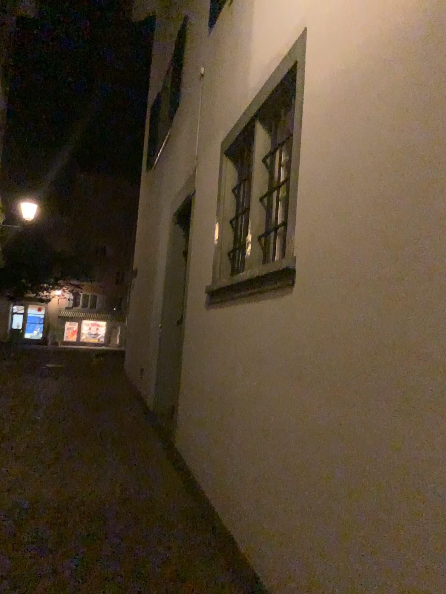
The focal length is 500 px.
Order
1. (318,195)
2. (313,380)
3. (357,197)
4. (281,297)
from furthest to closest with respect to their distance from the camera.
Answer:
(281,297)
(318,195)
(313,380)
(357,197)

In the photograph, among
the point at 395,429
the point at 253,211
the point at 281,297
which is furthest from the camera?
the point at 253,211

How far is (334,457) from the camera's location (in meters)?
2.03

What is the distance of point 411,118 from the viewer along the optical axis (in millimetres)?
1752

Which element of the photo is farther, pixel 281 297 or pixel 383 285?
pixel 281 297

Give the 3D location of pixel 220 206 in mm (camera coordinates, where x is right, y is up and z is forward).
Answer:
(-13, 771, 4535)

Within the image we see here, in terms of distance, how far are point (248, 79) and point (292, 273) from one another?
1.92 m

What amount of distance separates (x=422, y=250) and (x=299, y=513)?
136 cm

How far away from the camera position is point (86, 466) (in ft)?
15.9

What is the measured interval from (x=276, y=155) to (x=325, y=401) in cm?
182

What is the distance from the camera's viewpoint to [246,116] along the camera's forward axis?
12.2ft

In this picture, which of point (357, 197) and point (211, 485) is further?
point (211, 485)

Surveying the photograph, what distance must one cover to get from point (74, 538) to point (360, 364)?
2600 mm

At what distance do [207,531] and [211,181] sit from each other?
10.1ft

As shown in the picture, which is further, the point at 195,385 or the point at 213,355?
the point at 195,385

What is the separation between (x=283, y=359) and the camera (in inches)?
105

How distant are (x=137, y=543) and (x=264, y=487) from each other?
1259 millimetres

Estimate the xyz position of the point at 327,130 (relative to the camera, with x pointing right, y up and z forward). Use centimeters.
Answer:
(52, 79, 242)

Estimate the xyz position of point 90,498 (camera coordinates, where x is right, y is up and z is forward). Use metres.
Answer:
(-1.09, -1.73, 4.11)

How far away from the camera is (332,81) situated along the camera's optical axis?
2422mm

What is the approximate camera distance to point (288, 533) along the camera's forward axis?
2373mm

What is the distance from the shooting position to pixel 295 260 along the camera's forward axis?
2.65 meters

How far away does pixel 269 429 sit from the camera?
9.00ft
